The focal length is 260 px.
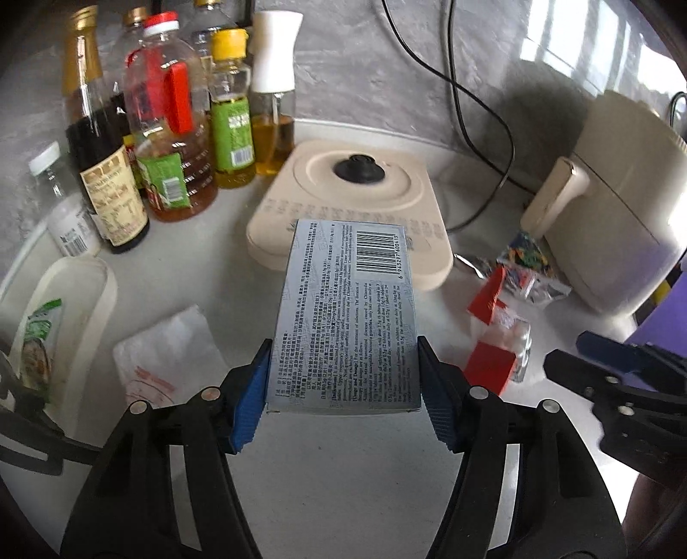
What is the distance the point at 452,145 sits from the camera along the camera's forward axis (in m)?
0.324

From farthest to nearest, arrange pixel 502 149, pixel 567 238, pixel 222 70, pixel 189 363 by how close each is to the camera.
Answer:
pixel 502 149 > pixel 567 238 > pixel 222 70 > pixel 189 363

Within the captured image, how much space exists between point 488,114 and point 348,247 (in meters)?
0.322

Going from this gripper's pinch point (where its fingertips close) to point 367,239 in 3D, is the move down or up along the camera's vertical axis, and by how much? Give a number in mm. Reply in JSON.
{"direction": "up", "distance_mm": 54}

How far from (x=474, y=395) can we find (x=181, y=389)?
15.8 cm

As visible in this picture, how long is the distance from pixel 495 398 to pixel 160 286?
0.777 feet

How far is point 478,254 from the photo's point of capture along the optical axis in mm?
256

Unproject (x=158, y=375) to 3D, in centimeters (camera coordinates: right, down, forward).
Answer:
(-11.8, 6.4, 13.0)

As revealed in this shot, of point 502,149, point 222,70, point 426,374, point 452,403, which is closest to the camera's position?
point 452,403

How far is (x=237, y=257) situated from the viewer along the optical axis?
216mm

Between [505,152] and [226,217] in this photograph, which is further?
[505,152]

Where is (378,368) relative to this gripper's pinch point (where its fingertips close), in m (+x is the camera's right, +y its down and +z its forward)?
(0.015, 0.003, -0.028)

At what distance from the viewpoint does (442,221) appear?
23.6cm

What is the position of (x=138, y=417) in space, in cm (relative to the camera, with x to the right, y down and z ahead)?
(-6.3, 4.4, 5.4)

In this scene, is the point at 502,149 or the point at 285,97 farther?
the point at 502,149

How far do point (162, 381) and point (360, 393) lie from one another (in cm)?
12.7

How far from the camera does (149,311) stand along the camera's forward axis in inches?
6.64

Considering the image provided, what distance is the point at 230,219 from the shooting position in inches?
9.71

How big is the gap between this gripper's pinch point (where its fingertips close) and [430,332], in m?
0.090

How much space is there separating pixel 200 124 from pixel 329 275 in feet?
0.683

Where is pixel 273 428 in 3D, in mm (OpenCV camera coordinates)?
(-41, 90, 134)

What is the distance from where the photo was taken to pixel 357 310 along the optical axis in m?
0.116

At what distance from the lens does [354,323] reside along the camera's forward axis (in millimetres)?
113

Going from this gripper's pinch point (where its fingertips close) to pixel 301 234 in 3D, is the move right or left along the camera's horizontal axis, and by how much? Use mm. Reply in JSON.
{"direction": "left", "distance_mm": 22}

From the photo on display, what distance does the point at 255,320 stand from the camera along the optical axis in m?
0.180

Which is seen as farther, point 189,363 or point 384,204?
point 384,204

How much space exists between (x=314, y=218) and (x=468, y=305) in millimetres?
152
